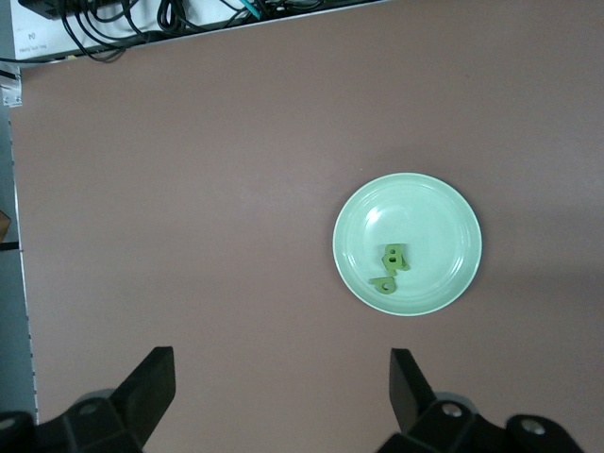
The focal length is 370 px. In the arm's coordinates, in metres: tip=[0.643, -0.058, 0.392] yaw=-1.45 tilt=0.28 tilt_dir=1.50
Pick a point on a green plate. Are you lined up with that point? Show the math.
Green plate: at (411, 209)
Spot straight below the gripper: (371, 262)
Offset right in the image ≈ 0.058 m
Offset up in the image ≈ 0.077 m
Image right, in the arm's axes = (cos(yaw), sin(yaw)) = (cos(-1.45), sin(-1.45)) = (0.121, -0.993)
Image up, in the arm's axes = (-sin(yaw), cos(yaw)) = (0.993, 0.121)
Move = offset right * image right + offset up * image up = 0.058 * (0.121, -0.993) + 0.077 * (0.993, 0.121) = (0.083, -0.048) m
Goal = tip + move = (0.643, -0.058) + (0.083, -0.048) = (0.726, -0.106) m
Length of the move = sqrt(0.083^2 + (-0.048)^2) = 0.096 m
Lined up (within 0.02 m)? 0.096 >= 0.02, so no
